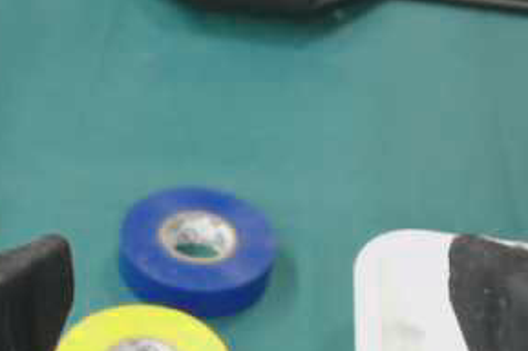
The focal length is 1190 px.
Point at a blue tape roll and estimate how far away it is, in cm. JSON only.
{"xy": [198, 249], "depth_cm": 56.0}
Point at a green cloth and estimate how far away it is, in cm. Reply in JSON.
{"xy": [41, 79], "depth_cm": 65.3}
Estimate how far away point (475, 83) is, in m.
0.710
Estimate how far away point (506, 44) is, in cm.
75.2
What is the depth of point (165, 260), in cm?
53.0
